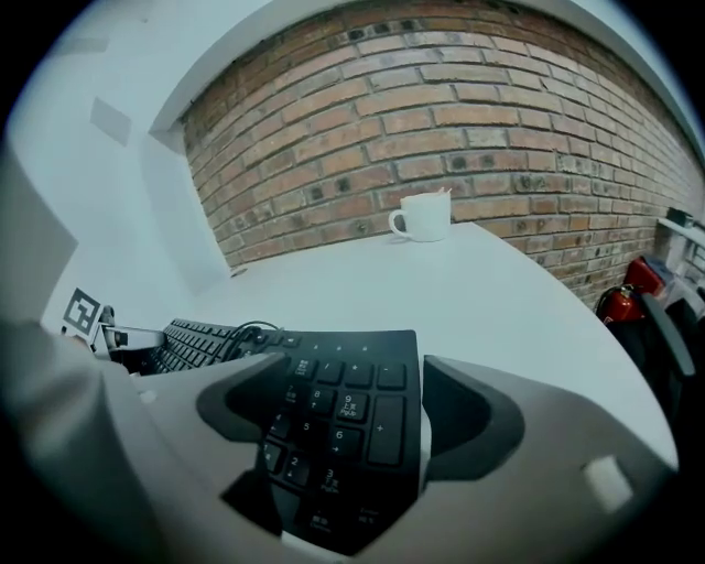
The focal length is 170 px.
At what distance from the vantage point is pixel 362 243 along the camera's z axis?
403mm

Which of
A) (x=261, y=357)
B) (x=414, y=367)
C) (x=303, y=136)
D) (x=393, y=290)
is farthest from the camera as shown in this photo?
(x=303, y=136)

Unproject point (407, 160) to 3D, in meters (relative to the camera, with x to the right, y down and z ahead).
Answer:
(0.128, -0.269, 0.330)

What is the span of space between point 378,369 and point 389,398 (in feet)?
0.063

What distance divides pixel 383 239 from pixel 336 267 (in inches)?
5.79

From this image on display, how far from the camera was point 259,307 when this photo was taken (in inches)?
10.21

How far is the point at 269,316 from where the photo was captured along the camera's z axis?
22.8cm

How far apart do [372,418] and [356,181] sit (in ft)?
1.431

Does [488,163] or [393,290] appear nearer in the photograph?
[393,290]

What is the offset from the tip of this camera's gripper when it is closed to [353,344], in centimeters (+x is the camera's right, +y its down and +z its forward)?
(0.8, 0.0, 1.7)

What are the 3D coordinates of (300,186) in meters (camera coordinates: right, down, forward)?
(-0.139, -0.244, 0.412)

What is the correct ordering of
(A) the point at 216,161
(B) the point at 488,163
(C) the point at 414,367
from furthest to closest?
(A) the point at 216,161 → (B) the point at 488,163 → (C) the point at 414,367

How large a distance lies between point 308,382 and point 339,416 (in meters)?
0.033

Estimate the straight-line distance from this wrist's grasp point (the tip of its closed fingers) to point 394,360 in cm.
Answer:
3.6

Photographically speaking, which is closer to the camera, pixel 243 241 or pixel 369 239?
pixel 369 239

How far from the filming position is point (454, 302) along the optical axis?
15.9 centimetres

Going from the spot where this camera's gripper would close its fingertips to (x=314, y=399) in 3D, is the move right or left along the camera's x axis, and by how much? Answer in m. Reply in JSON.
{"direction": "left", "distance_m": 0.019}

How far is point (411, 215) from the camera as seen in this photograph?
302mm

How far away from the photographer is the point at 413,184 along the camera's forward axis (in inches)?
13.96

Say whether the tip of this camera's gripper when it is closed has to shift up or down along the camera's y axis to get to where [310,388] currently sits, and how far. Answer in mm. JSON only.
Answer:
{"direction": "down", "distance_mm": 28}

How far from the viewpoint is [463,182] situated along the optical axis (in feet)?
1.056

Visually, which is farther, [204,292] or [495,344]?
[204,292]

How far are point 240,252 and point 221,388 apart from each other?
66.6 cm

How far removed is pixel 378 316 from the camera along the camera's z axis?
0.174 metres

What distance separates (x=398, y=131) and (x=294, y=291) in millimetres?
411

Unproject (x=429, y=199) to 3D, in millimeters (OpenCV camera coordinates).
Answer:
(139, -137, 269)

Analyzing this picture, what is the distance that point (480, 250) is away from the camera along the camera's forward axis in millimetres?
230
